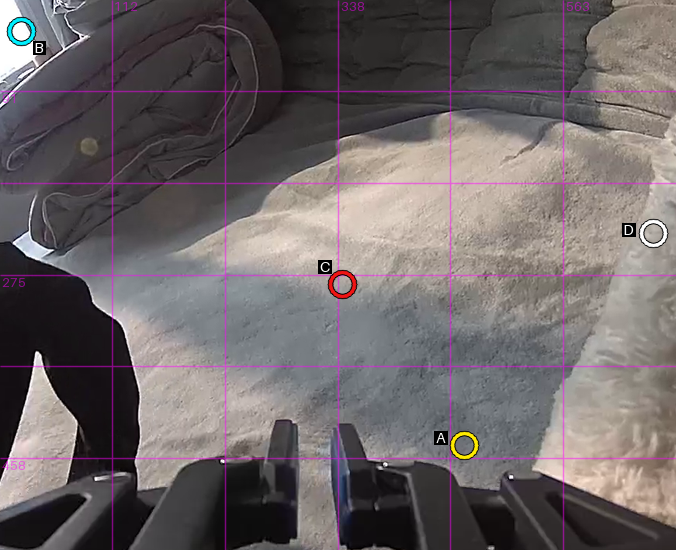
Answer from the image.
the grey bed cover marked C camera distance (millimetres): 312
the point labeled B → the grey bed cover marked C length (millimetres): 2515
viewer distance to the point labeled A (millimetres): 183
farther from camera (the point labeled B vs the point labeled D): point labeled B
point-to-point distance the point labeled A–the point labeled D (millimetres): 93
